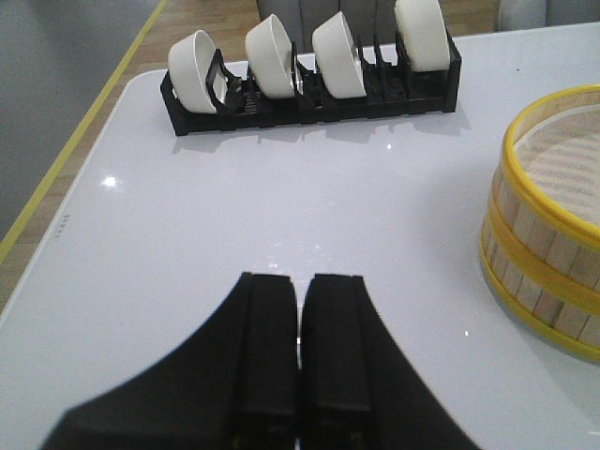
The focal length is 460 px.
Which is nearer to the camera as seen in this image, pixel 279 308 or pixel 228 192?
pixel 279 308

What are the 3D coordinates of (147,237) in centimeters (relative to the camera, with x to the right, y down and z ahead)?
(-17.6, 3.8, 52.9)

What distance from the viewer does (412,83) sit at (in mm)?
655

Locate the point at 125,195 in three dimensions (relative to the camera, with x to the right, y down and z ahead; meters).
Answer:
(-0.225, -0.011, 0.590)

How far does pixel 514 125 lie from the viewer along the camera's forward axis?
37.9 cm

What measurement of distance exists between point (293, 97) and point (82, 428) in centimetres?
62.4

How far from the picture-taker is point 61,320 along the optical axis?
1.506ft

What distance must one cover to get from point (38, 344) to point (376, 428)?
464 millimetres

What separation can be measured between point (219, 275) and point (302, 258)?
0.286 feet

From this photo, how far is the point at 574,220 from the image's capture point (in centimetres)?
31.2

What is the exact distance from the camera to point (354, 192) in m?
0.548

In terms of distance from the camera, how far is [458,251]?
1.529ft

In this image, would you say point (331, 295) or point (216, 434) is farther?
point (331, 295)

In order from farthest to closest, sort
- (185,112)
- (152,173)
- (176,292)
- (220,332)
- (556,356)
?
(185,112) > (152,173) > (176,292) > (556,356) > (220,332)

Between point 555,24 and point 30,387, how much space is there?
1.038 metres

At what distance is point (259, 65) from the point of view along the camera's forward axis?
24.47 inches

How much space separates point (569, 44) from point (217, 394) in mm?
858

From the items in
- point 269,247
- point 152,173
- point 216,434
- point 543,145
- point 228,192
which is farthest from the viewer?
point 152,173

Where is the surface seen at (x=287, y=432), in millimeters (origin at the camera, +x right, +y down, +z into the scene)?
(-2, 36, 74)

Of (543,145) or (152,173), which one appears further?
(152,173)

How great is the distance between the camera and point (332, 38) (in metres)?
0.599

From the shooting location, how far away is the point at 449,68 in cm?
61.2

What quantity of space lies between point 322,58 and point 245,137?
153 millimetres
